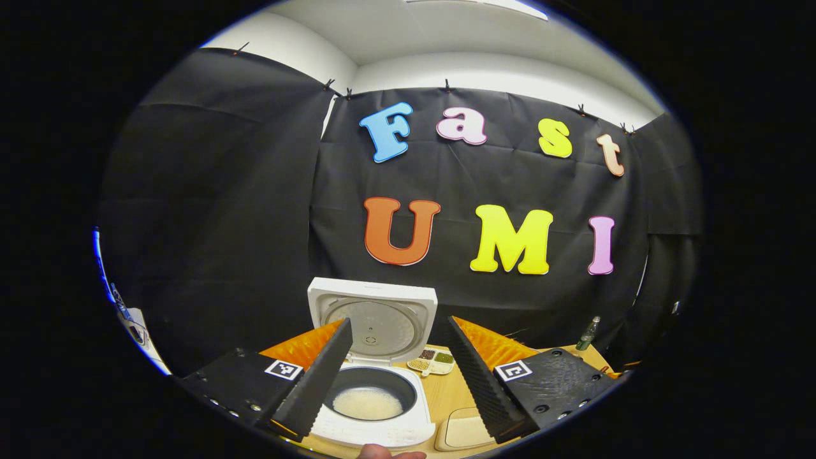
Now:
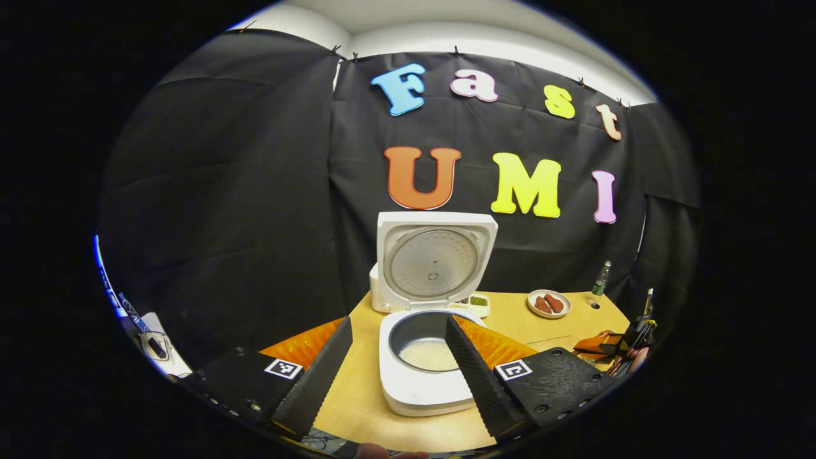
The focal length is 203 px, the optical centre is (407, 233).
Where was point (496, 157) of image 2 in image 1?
[479, 209]
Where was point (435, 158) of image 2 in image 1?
[413, 211]
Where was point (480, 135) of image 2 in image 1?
[464, 184]
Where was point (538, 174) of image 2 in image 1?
[526, 227]
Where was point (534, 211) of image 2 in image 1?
[519, 268]
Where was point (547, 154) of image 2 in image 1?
[538, 203]
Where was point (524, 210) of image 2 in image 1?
[507, 268]
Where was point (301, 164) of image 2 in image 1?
[283, 207]
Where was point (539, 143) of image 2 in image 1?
[529, 191]
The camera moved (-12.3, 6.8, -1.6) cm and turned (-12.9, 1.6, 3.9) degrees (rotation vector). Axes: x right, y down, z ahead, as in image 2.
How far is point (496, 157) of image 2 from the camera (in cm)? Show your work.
Match in image 1: (479, 209)
Lens distortion: too large to triangulate
Depth by eye ≈ 72.5 cm
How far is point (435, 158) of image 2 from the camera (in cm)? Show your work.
Match in image 1: (413, 211)
Lens distortion: too large to triangulate
Depth by eye ≈ 77.5 cm
